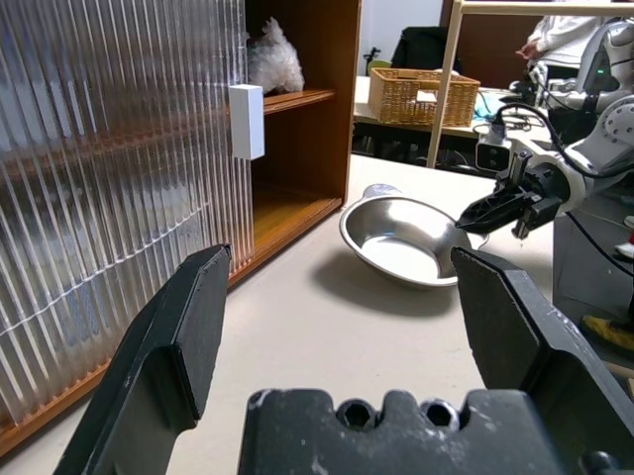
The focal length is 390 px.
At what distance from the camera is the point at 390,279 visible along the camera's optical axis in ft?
1.320

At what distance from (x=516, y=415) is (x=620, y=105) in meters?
0.481

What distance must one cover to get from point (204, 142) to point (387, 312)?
22.2 cm

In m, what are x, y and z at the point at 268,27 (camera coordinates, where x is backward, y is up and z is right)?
(-0.417, 0.231, -0.052)

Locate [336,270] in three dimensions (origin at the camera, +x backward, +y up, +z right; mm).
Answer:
(-434, -34, 21)

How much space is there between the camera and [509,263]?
91 mm

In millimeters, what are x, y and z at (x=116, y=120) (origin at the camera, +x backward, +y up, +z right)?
(-240, 75, -125)

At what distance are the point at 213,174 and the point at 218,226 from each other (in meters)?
0.046

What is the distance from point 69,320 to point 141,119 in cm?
13.8

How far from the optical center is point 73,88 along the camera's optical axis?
0.699 feet

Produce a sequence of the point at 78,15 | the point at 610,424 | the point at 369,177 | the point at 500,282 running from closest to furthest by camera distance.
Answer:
the point at 610,424, the point at 500,282, the point at 78,15, the point at 369,177

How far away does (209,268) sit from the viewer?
0.296 ft

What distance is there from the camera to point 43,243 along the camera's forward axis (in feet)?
0.725

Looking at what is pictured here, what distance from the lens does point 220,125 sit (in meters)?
0.317

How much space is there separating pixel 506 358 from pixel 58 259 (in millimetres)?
245

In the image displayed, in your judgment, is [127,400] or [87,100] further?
[87,100]

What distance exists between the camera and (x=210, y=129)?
1.016ft

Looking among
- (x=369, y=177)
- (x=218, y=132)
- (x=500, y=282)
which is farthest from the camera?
(x=369, y=177)

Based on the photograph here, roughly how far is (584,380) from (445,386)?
9.85 inches

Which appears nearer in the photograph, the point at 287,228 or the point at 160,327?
the point at 160,327

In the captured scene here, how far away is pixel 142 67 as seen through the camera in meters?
0.244

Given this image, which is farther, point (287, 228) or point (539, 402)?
point (287, 228)

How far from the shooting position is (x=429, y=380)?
30.0 centimetres
